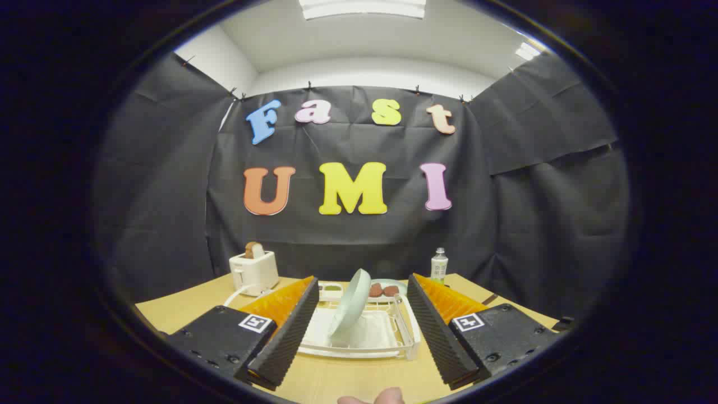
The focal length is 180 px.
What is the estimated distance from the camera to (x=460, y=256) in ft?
3.04

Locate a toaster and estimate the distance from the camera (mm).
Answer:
(254, 272), 480 mm

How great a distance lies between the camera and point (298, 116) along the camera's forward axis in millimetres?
921

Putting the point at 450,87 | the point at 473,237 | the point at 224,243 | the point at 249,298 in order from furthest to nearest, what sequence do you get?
1. the point at 450,87
2. the point at 473,237
3. the point at 224,243
4. the point at 249,298

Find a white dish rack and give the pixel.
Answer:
(359, 350)

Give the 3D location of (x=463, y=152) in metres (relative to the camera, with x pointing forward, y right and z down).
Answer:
(0.987, 0.636, -0.400)

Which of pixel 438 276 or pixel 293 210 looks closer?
pixel 438 276

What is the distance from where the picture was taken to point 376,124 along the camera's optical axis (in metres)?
0.99

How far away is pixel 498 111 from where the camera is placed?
741 mm

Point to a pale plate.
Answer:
[351,306]

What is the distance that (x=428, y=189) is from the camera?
95.8 cm

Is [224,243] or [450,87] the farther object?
[450,87]

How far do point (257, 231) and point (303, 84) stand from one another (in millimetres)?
1263

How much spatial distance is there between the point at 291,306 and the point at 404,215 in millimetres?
880

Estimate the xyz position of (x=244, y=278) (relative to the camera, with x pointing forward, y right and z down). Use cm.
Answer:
(45.7, -39.7, 27.5)

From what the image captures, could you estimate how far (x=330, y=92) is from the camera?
0.97 m

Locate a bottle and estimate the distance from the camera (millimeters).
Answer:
(439, 265), 547 millimeters

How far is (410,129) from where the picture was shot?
1.01 metres

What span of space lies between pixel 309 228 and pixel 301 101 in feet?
3.04

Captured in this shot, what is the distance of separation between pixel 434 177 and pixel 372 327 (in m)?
0.90

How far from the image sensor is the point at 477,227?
93.3 cm
